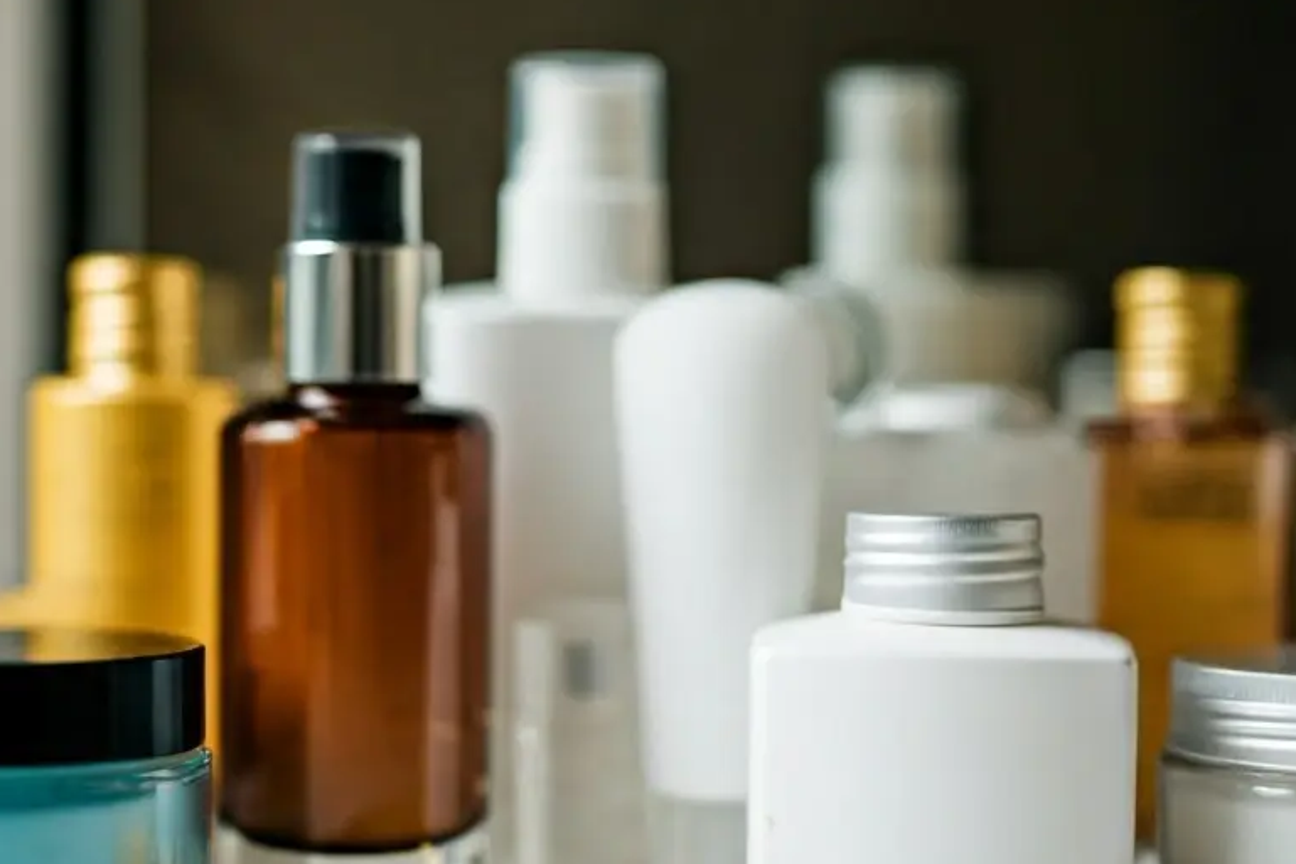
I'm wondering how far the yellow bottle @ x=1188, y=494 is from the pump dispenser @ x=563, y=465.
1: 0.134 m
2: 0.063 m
1: 0.134 m
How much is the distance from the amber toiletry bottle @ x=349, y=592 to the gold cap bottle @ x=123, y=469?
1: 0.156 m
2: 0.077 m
2: 0.077 m
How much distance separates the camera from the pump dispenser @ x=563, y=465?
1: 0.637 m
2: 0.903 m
1: 0.637 m
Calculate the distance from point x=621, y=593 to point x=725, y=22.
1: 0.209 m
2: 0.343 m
1: 0.209 m
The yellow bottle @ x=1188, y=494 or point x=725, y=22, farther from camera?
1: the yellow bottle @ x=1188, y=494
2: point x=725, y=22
2: point x=725, y=22
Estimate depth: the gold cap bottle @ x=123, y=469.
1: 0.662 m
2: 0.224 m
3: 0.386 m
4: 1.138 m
1: 0.662 m
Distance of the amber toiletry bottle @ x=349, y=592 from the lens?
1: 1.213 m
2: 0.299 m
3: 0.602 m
3: 0.602 m
